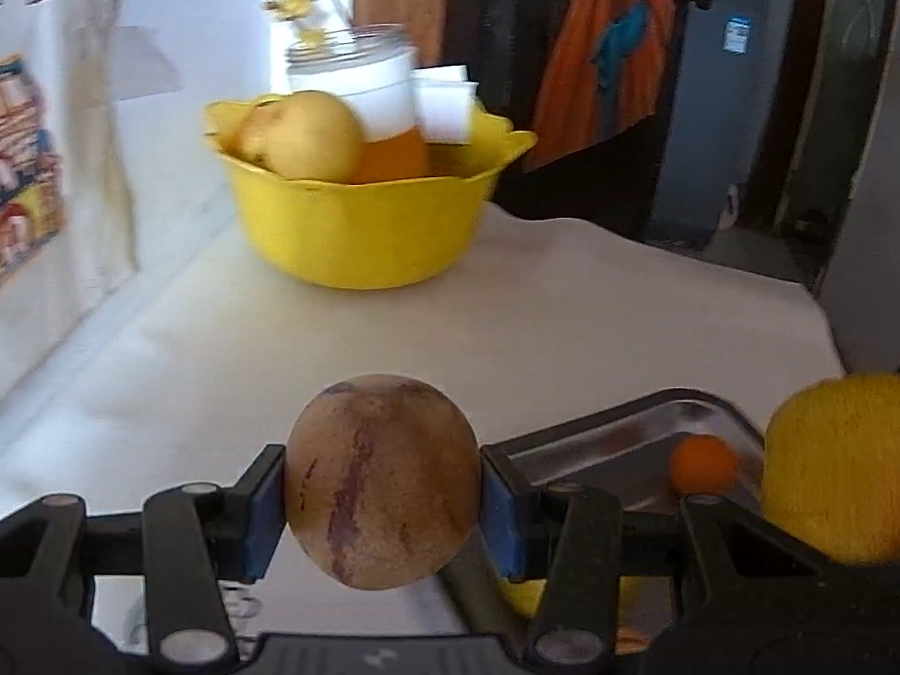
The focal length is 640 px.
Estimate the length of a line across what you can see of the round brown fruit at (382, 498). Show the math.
Physical size ~ 4.9 cm
Opposite edges: (382, 374), (382, 590)
Size in the image = 590 - 374 = 216 px
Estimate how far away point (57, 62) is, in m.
0.273
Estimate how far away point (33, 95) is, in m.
0.264
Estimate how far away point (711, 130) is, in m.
1.637
